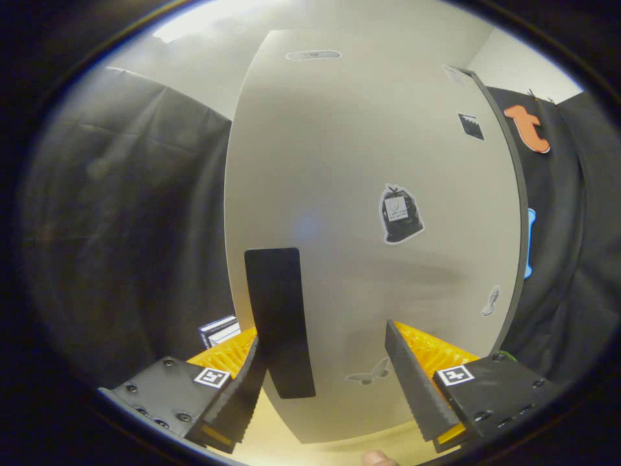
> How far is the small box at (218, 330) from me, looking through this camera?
0.530 meters.
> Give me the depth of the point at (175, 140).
0.660 meters.
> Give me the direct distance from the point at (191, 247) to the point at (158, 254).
0.160 meters.
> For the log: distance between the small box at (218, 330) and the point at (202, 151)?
0.832 meters.
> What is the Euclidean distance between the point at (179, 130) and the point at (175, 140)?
0.060 meters.
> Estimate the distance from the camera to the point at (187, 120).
0.686 meters.
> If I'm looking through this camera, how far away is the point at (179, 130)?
0.662 meters.
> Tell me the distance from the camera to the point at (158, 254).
0.636 meters.
